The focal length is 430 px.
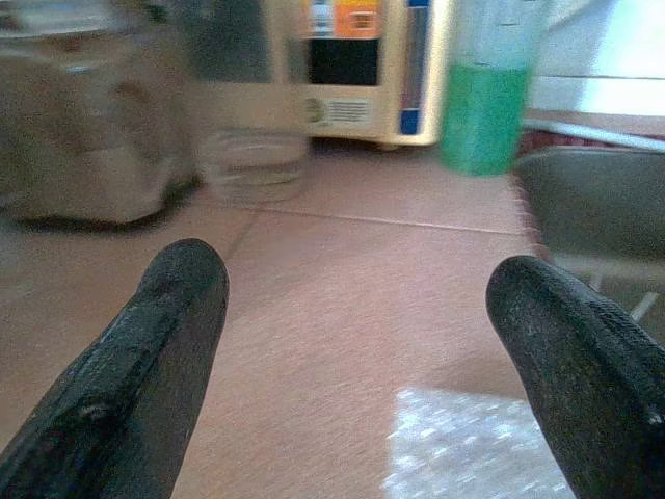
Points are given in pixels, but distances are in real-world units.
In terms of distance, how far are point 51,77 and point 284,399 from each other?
7.99 inches

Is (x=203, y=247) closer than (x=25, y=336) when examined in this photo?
Yes

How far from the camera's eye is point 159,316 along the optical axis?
2.75 inches

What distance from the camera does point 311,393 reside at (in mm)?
180

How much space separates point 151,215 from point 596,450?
0.295 meters

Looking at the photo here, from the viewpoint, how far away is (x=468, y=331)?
0.683ft

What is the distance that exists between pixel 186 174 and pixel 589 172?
0.381m

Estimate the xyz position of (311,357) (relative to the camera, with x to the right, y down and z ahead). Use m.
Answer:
(-0.013, 0.050, 0.196)

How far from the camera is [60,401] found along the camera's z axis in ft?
0.182

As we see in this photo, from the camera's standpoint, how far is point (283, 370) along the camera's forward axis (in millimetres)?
190

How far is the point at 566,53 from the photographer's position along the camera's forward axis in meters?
0.441

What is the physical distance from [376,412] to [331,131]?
0.791 ft

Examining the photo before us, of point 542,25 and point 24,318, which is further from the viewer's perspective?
point 542,25

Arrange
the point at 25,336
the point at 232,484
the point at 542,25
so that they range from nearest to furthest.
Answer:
the point at 232,484
the point at 25,336
the point at 542,25

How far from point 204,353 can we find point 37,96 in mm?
217

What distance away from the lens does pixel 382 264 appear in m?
0.252

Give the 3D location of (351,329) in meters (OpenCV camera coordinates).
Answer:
(0.007, 0.040, 0.210)

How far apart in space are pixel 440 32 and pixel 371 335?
0.716 feet

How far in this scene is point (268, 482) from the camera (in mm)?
150

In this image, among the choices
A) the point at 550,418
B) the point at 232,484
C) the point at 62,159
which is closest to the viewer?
the point at 550,418

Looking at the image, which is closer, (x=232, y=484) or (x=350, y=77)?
(x=232, y=484)

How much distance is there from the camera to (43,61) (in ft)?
0.695

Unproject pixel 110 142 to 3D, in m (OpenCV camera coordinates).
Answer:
(-0.132, -0.062, 0.240)
